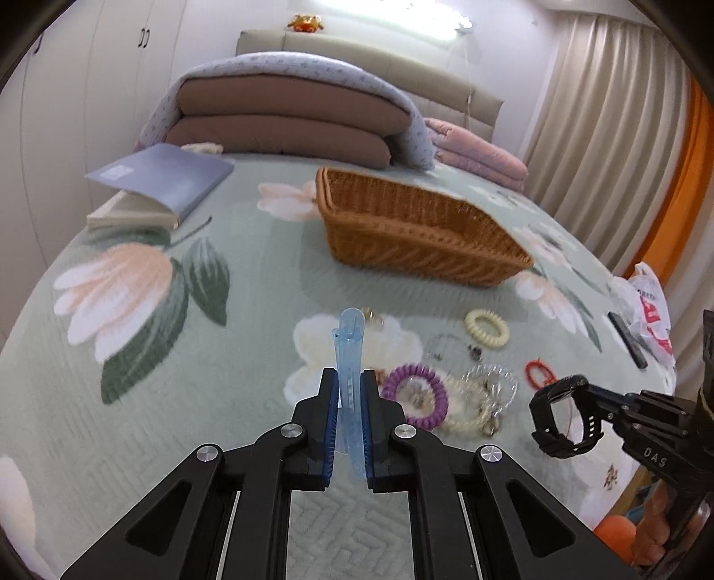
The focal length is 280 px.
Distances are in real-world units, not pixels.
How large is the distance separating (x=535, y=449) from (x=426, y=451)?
7.47 inches

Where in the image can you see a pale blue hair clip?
(349, 357)

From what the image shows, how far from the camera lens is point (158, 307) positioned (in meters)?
0.194

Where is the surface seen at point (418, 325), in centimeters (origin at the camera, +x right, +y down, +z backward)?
(6.3, 1.8, -25.4)

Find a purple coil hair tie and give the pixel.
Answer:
[414,394]

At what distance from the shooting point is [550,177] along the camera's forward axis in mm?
1540

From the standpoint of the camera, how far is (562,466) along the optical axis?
0.531 feet

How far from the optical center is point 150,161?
31.2 cm

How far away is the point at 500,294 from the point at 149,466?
16.09 inches

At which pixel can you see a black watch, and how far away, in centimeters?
[563, 417], 20.3 centimeters

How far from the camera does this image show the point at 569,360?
271mm

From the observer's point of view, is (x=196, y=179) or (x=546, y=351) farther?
(x=196, y=179)

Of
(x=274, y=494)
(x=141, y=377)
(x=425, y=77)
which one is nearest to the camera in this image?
(x=274, y=494)

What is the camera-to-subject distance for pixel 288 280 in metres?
0.258

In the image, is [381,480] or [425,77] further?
[425,77]

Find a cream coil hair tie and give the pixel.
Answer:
(486,328)

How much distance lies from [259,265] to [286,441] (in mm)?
220

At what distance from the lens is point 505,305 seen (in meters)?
0.321

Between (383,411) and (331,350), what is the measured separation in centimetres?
12.2

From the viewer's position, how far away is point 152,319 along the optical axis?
18.5 cm

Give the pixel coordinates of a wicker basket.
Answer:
(414,232)

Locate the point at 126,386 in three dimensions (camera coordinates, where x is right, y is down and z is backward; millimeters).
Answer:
(-156, 56, -138)

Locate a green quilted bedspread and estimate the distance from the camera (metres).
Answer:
(133,357), 0.156 metres
